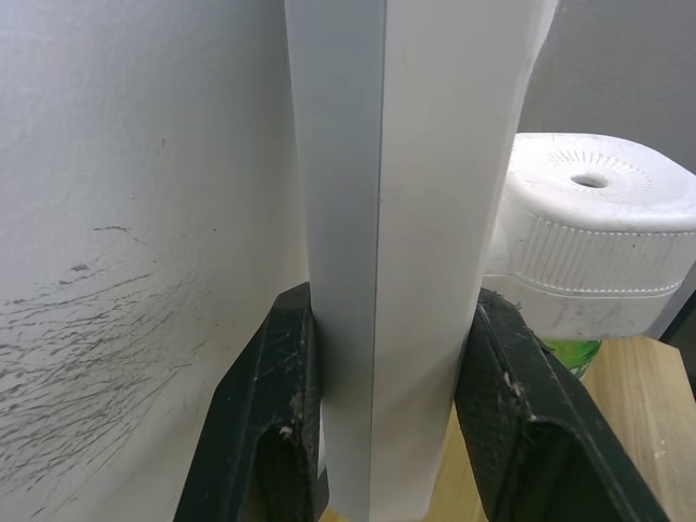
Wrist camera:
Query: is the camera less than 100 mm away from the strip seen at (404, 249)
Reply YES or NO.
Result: YES.
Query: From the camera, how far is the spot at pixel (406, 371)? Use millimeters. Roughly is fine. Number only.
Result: 76
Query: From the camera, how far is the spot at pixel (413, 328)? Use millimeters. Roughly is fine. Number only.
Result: 71
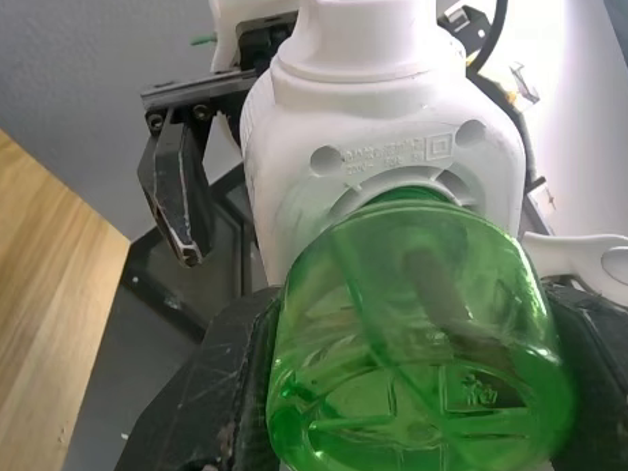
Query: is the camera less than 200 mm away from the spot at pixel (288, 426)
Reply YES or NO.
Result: YES.
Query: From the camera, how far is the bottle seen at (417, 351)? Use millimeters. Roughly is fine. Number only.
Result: 66
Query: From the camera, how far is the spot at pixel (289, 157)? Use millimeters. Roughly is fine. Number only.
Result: 96
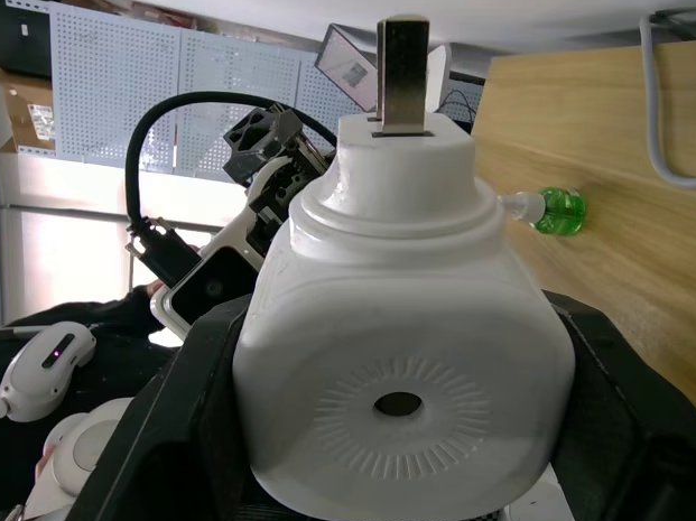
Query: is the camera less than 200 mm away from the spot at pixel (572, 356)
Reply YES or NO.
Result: YES.
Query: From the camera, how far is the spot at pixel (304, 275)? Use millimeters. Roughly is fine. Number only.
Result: 69
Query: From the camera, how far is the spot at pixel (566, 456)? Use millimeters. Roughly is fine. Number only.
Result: 76
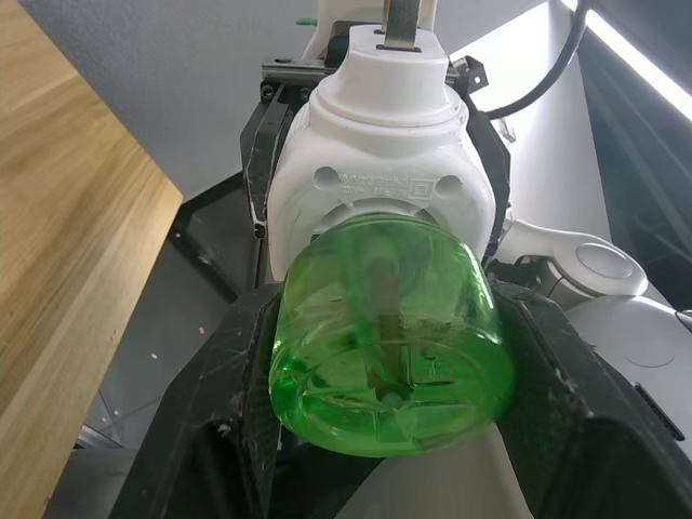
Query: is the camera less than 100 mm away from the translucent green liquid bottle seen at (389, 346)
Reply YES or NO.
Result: YES.
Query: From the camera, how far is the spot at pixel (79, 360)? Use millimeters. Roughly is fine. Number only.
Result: 308
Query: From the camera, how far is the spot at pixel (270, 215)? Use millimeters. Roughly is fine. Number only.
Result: 99
